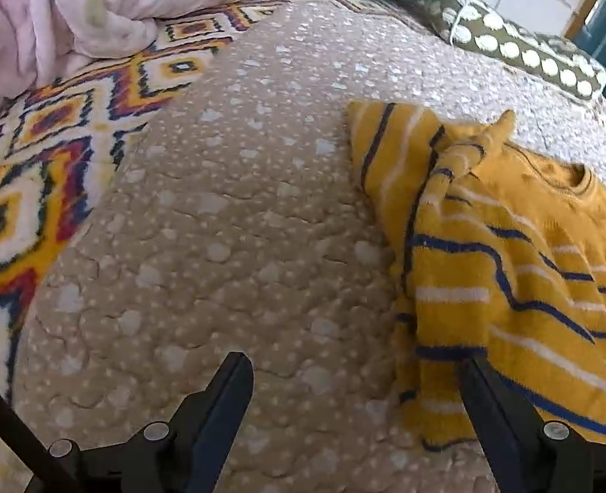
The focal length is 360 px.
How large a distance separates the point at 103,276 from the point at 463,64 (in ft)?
1.812

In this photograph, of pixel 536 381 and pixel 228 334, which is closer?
pixel 536 381

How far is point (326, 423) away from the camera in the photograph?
0.472 feet

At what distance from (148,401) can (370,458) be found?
0.100m

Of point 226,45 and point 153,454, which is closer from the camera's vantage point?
point 153,454

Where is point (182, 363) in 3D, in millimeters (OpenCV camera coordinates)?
(-56, 51, 150)

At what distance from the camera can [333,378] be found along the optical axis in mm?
158

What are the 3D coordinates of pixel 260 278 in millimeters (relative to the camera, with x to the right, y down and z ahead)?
(-22, 16, 184)

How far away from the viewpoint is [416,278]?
0.152 meters

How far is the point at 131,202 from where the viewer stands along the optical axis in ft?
0.644

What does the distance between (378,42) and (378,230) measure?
1.188 feet

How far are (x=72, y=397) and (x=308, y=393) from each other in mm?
110

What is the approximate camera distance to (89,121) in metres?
0.245

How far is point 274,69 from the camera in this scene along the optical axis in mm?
333

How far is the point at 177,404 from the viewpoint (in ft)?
0.451

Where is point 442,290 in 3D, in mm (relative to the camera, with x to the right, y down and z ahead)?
(60, 19, 145)

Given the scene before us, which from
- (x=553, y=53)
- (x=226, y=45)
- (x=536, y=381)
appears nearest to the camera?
(x=536, y=381)

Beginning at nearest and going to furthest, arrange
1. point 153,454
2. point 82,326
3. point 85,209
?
1. point 153,454
2. point 82,326
3. point 85,209

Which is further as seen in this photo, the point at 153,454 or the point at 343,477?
the point at 343,477

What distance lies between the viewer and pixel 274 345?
0.541 ft

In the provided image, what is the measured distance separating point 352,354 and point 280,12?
500 mm

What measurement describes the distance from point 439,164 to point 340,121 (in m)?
0.125

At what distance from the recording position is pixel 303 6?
486 millimetres
